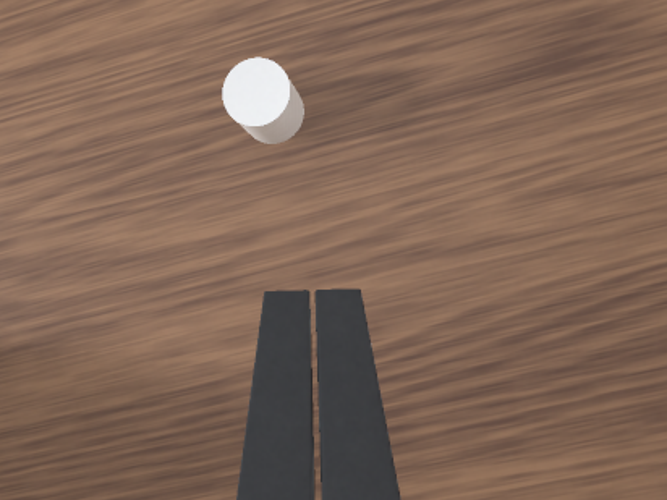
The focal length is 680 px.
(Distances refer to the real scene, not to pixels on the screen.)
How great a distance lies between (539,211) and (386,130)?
0.05 meters

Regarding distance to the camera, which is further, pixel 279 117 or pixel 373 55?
pixel 373 55

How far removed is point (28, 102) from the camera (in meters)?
0.23

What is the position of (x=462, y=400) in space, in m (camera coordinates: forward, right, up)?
(0.208, 0.039, -0.046)

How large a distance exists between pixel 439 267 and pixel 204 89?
0.10 meters

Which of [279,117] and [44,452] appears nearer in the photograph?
[279,117]

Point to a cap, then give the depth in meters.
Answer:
(263, 101), 0.199 meters

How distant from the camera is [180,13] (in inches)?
9.04

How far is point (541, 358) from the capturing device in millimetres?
206

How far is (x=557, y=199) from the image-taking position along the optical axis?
209 mm

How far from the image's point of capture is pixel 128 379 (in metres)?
0.22

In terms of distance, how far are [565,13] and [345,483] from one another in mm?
177

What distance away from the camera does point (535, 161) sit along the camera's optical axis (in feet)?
0.69

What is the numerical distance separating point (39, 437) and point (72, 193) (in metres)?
0.08

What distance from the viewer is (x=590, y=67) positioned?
21.0 centimetres

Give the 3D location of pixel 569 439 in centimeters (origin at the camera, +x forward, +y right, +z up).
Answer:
(20.3, 6.9, -5.6)

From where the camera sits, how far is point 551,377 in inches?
8.07
